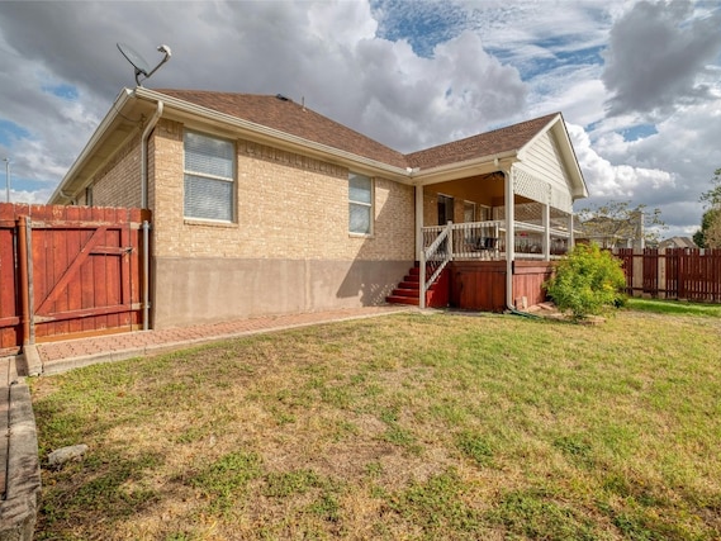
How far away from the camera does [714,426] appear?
11.3 ft

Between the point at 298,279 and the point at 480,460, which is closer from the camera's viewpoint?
the point at 480,460

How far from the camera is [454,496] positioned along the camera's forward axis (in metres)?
2.33

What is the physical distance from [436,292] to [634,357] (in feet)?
18.4

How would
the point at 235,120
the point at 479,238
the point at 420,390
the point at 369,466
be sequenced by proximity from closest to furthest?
the point at 369,466 < the point at 420,390 < the point at 235,120 < the point at 479,238

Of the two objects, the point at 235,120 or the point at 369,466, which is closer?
the point at 369,466

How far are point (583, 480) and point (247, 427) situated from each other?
2.68m

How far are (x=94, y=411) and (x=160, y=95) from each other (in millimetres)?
5417

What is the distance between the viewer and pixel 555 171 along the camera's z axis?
42.8ft

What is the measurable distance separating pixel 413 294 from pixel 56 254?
8.29 meters

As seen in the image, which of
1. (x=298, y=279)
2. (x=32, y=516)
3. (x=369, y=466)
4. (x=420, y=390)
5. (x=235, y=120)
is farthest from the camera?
(x=298, y=279)

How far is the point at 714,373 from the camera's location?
4.83 meters

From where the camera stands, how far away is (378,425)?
331 centimetres

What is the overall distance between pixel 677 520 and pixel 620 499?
0.93 ft

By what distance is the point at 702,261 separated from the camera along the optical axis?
1281cm

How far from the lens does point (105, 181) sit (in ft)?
32.8

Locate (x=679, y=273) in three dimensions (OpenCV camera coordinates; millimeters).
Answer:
(11987, 99, 13416)

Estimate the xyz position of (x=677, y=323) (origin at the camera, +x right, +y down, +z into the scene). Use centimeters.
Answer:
(734, 124, 828)

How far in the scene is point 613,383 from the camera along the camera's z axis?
14.4 ft

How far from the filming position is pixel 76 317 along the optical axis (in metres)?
6.01

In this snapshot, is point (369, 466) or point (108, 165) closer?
point (369, 466)

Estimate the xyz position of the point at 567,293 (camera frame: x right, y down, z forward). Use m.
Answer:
(4.71, 0.52, 8.15)

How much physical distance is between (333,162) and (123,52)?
4974 millimetres
